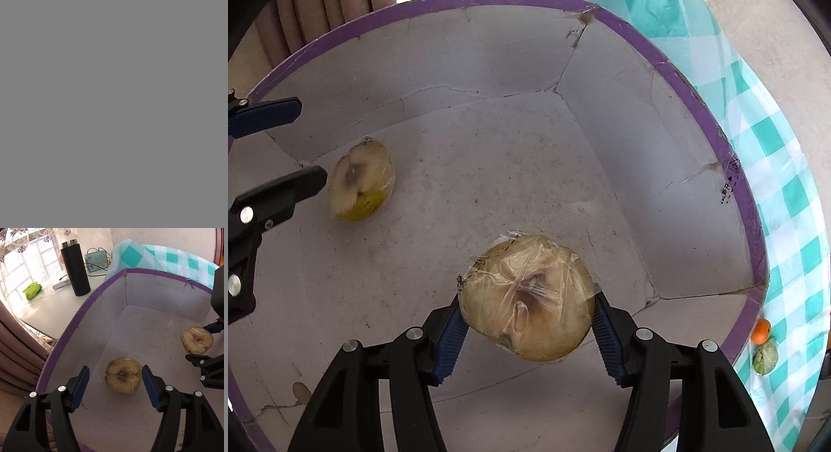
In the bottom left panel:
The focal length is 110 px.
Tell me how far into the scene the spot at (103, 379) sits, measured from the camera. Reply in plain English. Measured from the camera, the spot at (103, 379) is 0.199 m away.
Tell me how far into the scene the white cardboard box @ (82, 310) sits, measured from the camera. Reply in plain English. Measured from the camera, the white cardboard box @ (82, 310) is 0.149 m away.
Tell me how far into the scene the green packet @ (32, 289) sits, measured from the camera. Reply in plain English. Measured from the camera, the green packet @ (32, 289) is 0.483 m away.
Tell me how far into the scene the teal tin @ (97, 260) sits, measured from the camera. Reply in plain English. Measured from the camera, the teal tin @ (97, 260) is 0.489 m away.
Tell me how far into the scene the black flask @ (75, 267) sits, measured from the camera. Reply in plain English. Measured from the camera, the black flask @ (75, 267) is 0.273 m away.
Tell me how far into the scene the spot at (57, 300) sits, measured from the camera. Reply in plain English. Measured from the camera, the spot at (57, 300) is 0.385 m away.
